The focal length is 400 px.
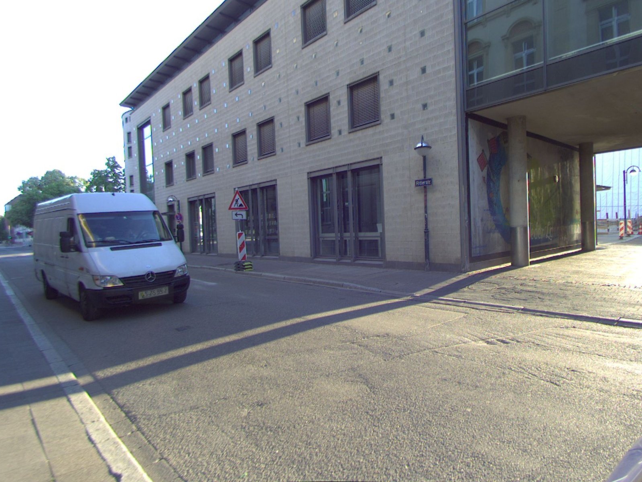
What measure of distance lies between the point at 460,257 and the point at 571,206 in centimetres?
843

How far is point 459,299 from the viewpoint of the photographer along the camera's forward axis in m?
7.90

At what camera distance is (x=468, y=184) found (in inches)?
417

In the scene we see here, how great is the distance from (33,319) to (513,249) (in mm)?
11987

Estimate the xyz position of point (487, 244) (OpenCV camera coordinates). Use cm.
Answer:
(478, 8, 1123)

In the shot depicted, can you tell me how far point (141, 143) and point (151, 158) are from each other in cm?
357

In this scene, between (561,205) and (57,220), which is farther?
(561,205)

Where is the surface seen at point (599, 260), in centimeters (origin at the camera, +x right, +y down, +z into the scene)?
(834, 56, 1163)

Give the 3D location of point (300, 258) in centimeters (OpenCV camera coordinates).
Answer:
(-80, 70, 1616)

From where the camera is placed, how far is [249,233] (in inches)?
787

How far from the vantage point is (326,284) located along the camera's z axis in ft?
36.0

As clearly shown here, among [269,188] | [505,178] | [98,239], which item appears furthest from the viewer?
[269,188]

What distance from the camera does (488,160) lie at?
11.3m

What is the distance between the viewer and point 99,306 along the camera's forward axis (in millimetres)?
7363

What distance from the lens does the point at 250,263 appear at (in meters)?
16.9

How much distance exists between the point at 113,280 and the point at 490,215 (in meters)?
9.63

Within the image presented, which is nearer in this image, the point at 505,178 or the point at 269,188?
the point at 505,178

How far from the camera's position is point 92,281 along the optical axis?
7.31 m

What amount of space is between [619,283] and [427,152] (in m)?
5.38

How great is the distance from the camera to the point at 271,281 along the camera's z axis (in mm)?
12010

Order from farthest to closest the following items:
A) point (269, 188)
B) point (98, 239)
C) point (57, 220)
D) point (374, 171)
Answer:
point (269, 188) > point (374, 171) > point (57, 220) > point (98, 239)

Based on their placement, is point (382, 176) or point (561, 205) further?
point (561, 205)

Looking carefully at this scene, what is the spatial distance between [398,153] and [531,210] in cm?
513
